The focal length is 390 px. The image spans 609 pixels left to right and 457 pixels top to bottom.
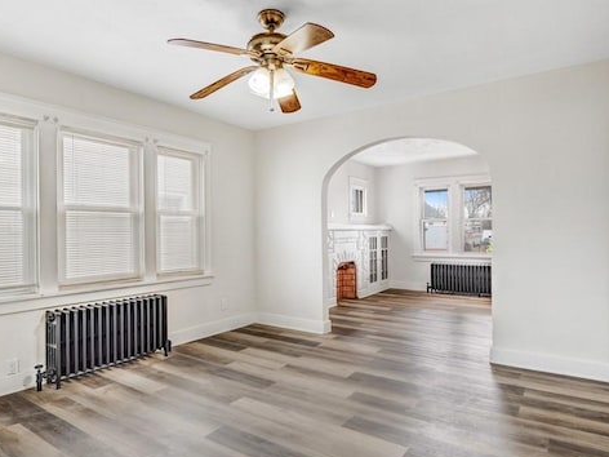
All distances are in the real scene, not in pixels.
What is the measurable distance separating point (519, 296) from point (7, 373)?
14.6 feet

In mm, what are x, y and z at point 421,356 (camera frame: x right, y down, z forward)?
(1180, 1300, 3932)

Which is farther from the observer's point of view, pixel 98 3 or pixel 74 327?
pixel 74 327

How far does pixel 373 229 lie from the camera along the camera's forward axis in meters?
8.05

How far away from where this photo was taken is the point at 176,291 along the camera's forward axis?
14.5 feet

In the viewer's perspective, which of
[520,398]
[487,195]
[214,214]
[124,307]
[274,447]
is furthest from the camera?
[487,195]

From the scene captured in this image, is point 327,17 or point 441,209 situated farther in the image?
point 441,209

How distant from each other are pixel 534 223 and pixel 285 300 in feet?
10.0

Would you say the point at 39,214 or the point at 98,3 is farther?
the point at 39,214

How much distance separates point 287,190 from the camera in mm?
5230

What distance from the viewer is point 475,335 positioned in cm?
470

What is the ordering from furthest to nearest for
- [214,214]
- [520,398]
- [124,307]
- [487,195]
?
[487,195], [214,214], [124,307], [520,398]

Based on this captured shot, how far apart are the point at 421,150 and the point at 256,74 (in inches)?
203

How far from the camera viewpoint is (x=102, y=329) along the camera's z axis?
3.56m

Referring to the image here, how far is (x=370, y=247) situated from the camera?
7.95 m

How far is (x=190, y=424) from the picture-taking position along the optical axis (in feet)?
8.49

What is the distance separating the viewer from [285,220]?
5.25m

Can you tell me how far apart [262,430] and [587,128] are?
355 cm

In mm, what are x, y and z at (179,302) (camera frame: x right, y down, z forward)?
(-1430, 855, 4458)

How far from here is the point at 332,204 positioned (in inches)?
290

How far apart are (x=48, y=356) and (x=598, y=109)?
508 cm

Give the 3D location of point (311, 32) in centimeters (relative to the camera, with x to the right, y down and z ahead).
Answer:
(4, -106, 213)

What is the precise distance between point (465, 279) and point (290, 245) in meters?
4.19
